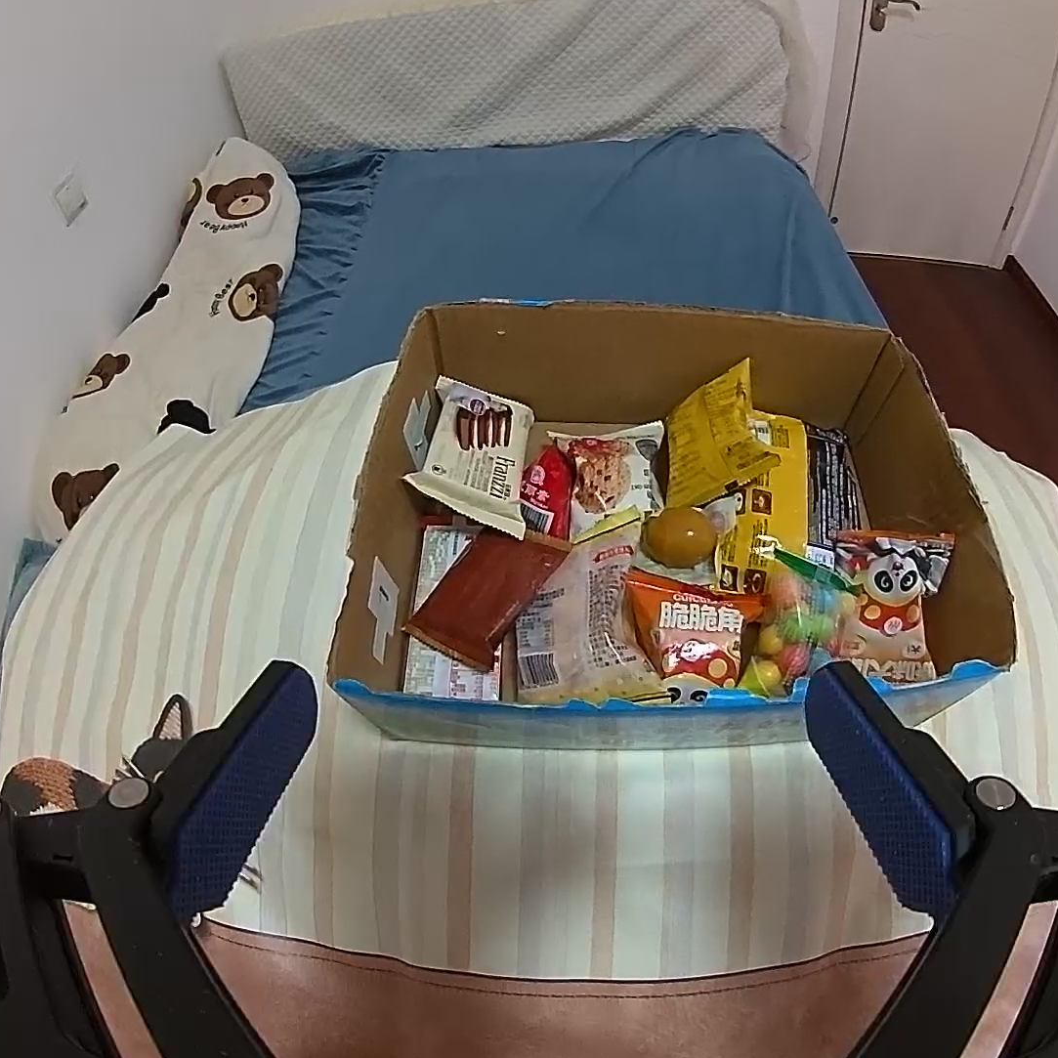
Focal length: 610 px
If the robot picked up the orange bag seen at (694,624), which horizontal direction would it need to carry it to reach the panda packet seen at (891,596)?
Right.
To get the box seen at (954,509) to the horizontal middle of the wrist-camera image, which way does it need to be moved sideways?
Left.
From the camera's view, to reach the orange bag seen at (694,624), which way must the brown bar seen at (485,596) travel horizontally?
Right.
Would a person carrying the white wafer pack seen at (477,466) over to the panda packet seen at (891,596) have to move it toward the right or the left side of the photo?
Right.
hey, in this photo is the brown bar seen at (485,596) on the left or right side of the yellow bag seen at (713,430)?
Left.
